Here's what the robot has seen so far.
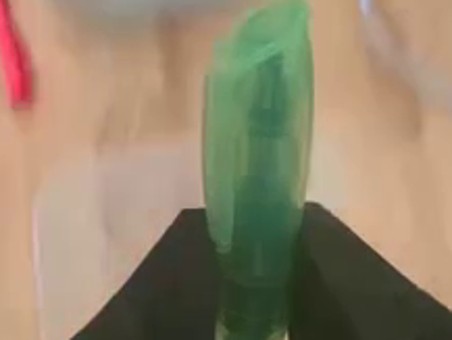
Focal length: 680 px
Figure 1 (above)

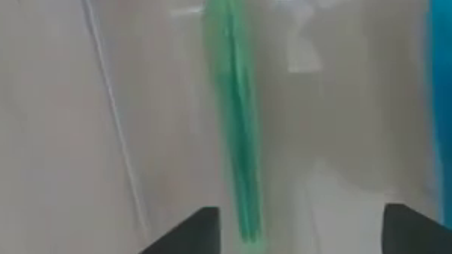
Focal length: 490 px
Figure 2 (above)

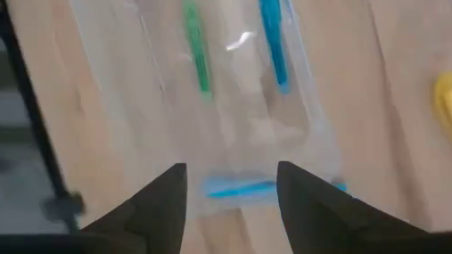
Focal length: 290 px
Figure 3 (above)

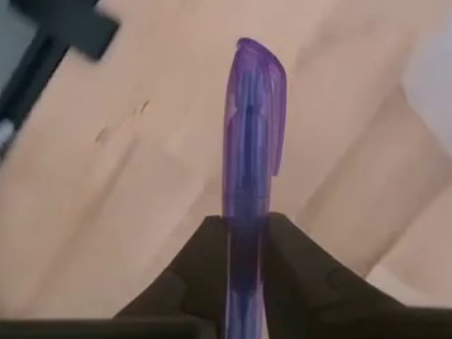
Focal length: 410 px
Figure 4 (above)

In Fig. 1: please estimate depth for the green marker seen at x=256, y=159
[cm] Approx. 9.0 centimeters.
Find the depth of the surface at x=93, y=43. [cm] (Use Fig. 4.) Approx. 21.2 centimeters.
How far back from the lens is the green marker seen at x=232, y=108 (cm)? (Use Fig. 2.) Approx. 16.2 centimeters.
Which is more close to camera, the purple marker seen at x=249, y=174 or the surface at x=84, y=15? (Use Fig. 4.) The purple marker seen at x=249, y=174.
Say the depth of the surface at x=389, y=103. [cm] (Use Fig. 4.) Approx. 20.2 centimeters.
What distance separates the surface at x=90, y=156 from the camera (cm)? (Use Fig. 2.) Approx. 18.2 centimeters.
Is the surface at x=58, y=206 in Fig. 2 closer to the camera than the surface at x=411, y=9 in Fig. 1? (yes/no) Yes.
